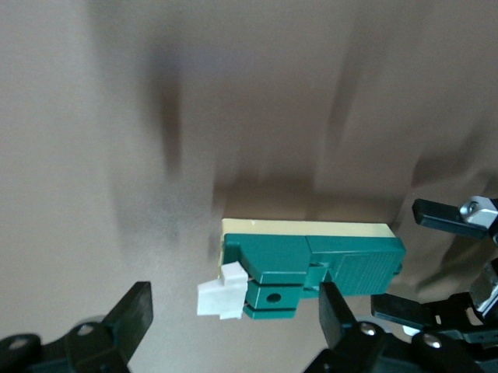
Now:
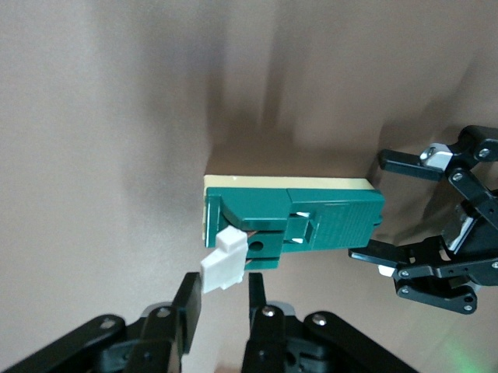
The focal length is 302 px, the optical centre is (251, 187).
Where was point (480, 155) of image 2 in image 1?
out of view
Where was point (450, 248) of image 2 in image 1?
[478, 309]
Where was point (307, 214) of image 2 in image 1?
[326, 264]
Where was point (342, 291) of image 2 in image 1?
hidden
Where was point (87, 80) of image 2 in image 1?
[108, 125]
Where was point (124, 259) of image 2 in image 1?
hidden
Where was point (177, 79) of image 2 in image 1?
[200, 125]
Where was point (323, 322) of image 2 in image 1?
on the gripper
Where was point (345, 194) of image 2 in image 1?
[367, 243]
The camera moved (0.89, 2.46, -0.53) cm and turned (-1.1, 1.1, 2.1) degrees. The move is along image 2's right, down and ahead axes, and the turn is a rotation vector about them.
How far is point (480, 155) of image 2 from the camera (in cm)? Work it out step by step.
Same point in image 1: out of view, so can't triangulate
Depth ≈ 13.6 cm
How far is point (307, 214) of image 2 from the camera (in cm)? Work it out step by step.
Same point in image 1: (326, 264)
Lens distortion: small
With the camera's turn undone = (326, 264) rotated by (1.1, -1.1, -2.1) degrees = (322, 255)
Parallax in y = 255 - 214 = 41 px
Pixels from centre = 255 - 187 = 68 px
Depth = (focal length × move down - pixels from centre × move ahead) / parallax = (302 × 2.46 - 68 × (-0.53)) / 41 = (742.92 - (-36.04)) / 41 = 778.96 / 41 = 19.0 cm
